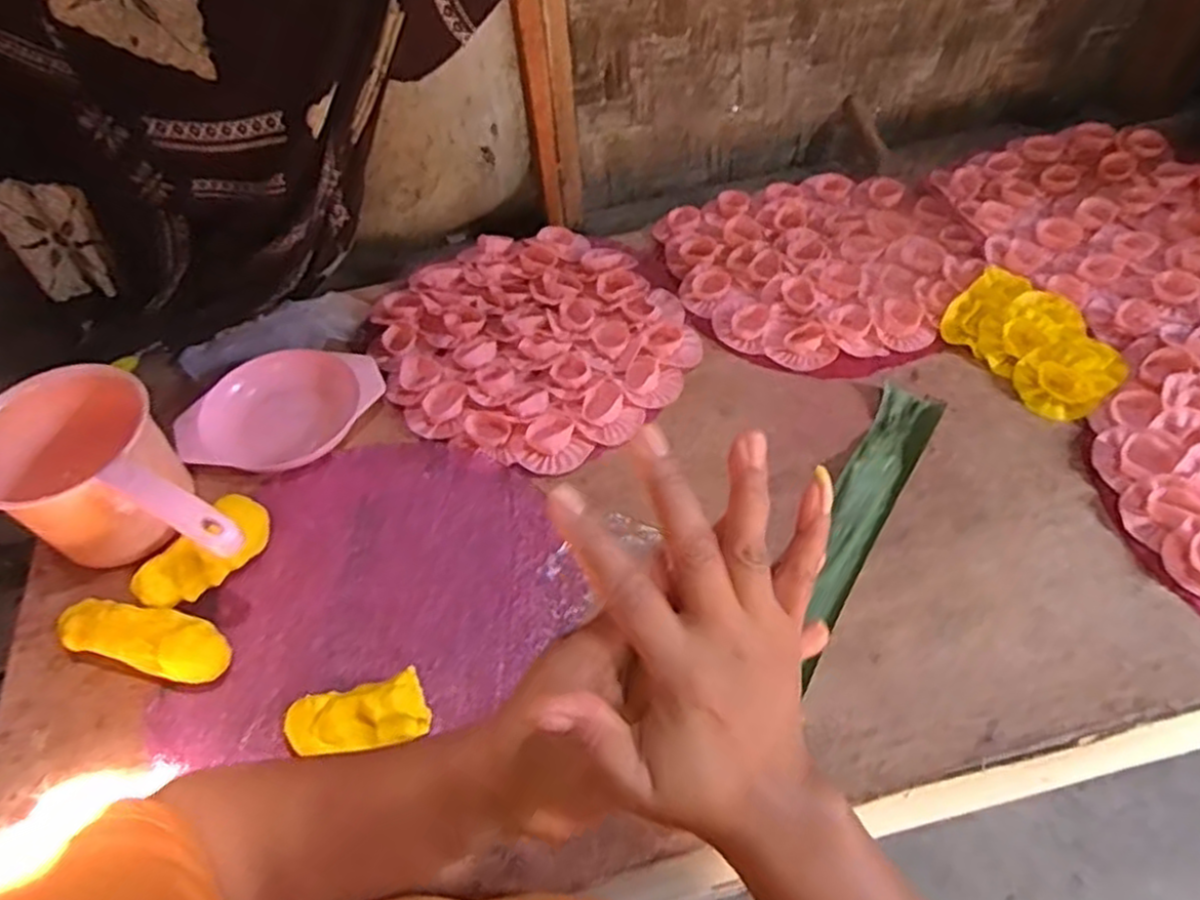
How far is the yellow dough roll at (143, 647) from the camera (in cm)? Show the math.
Edge pixels: (63, 611), (229, 665)
True size ≈ 13.8 cm
Apparent size = sqrt((229 - 63)^2 + (665 - 611)^2) = 175 px
Focal length ≈ 760 px
Depth = focal length * true size / apparent size = 760 * 13.8 / 175 = 59.9 cm
